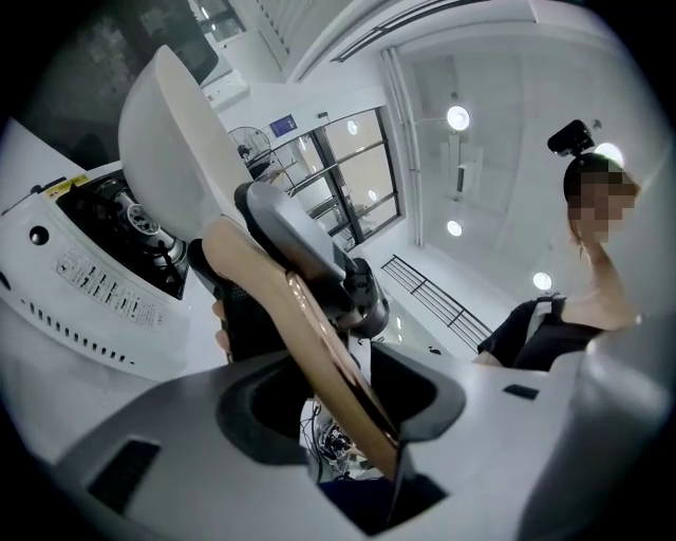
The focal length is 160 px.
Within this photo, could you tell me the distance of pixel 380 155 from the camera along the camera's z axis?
12.586 ft

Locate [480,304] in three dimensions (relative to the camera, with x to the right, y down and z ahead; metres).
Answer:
(4.216, 1.019, 3.801)

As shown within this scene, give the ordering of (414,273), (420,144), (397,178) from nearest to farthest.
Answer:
(420,144), (397,178), (414,273)

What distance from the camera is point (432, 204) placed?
14.876 ft

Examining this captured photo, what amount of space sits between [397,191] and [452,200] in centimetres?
175.2

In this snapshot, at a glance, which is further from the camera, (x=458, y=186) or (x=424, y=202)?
(x=424, y=202)

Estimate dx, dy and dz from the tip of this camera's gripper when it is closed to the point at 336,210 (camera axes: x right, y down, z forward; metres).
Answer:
(-0.061, -1.688, 4.092)

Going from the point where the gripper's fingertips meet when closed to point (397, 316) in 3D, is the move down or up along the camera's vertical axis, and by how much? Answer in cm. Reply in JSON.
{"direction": "down", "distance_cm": 136.4}

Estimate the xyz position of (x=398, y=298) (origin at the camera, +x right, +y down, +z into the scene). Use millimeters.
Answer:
(1930, 891, 4899)

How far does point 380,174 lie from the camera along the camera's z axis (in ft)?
13.807

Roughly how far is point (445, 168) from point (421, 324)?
4410 mm

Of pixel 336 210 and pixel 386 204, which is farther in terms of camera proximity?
pixel 386 204

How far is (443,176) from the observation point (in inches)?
142.31

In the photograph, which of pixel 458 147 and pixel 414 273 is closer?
pixel 458 147

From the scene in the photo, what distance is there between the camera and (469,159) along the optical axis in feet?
8.915

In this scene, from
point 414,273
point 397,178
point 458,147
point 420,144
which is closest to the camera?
point 458,147

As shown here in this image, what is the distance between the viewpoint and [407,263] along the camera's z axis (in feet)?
17.947

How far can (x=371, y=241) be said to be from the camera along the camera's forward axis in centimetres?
503.5

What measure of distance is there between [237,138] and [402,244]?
5.844m

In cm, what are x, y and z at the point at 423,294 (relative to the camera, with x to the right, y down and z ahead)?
(267.6, 74.7, 469.3)

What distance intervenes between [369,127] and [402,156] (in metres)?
1.241

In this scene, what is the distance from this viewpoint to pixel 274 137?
2350 mm

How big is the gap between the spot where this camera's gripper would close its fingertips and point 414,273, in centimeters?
571.0

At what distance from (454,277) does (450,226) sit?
65.76 inches

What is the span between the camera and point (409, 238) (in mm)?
5848

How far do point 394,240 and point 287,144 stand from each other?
4406 mm

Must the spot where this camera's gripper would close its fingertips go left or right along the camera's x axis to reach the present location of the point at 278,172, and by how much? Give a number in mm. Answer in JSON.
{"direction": "left", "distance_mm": 1197}
